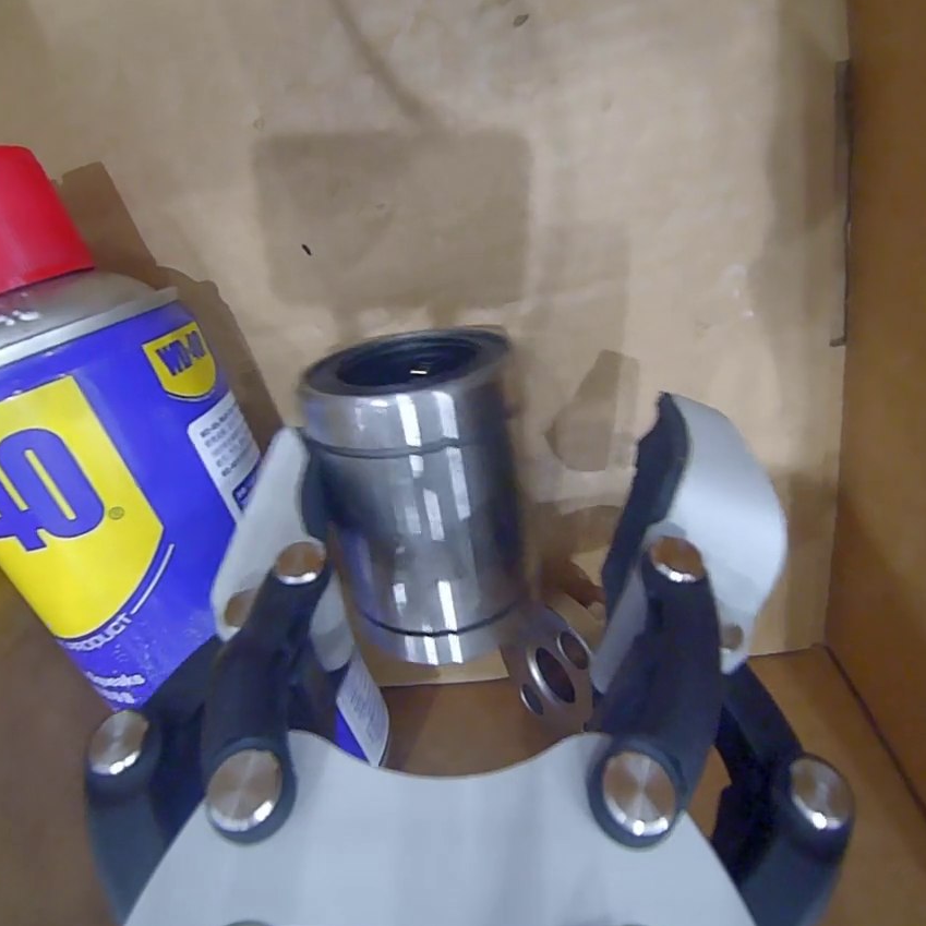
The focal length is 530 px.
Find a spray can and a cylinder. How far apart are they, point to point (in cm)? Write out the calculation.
Spray can: at (69, 406), depth ≈ 9.7 cm
Cylinder: at (408, 422), depth ≈ 9.7 cm
Difference across the image ≈ 6.4 cm
Depth difference = 9.7 - 9.7 = 0.0 cm
Straight-line distance = sqrt(difference across the image^2 + depth difference^2) = sqrt(6.4^2 + 0.0^2) = 6.4 cm
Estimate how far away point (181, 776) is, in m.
0.07
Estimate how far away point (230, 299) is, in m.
0.14
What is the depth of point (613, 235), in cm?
12.3
